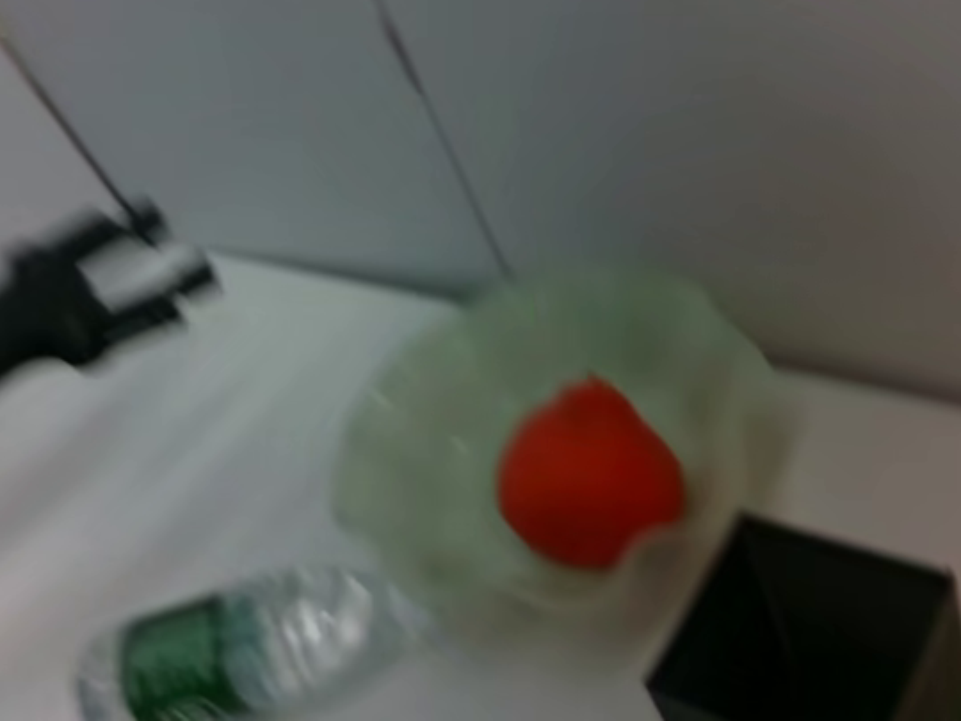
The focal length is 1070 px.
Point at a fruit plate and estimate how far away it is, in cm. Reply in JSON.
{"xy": [429, 431], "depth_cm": 60.6}
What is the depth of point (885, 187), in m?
0.440
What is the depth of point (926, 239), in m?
0.445
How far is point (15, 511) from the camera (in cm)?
75.9
